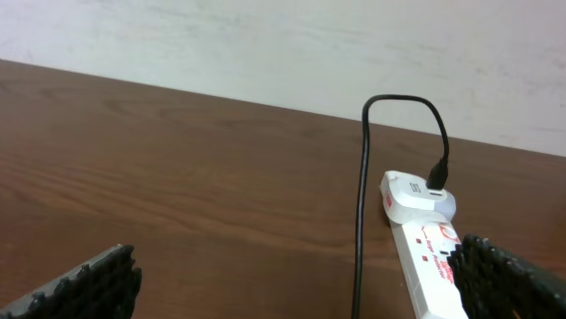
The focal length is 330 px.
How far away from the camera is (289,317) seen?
0.262m

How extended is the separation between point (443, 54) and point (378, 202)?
1.013 ft

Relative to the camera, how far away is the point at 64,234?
30.0 cm

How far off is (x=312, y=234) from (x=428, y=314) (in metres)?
0.128

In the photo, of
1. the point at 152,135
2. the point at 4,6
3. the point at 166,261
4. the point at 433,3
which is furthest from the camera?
the point at 4,6

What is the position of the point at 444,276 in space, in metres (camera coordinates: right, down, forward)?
(0.143, 0.104, 0.287)

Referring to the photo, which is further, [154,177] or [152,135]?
[152,135]

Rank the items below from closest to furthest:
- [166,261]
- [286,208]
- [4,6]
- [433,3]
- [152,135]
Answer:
[166,261] → [286,208] → [152,135] → [433,3] → [4,6]

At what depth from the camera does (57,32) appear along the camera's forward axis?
594mm

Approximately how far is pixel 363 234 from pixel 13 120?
49.5 centimetres

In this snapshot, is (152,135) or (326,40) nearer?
(152,135)

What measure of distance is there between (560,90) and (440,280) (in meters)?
0.489

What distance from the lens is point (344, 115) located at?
0.617 m

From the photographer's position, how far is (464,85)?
563mm

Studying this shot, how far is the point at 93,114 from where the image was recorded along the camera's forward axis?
496 mm

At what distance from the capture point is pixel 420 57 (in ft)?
1.797

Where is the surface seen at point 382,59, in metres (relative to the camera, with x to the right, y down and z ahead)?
(0.173, -0.173, 0.557)

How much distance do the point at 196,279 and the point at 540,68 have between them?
62.3cm

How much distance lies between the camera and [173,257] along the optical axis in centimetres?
29.6

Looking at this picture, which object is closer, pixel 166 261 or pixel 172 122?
pixel 166 261

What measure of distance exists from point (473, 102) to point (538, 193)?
0.604 feet

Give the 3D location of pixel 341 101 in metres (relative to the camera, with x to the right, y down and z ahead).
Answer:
(0.110, -0.108, 0.604)

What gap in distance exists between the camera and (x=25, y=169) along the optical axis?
1.212 ft
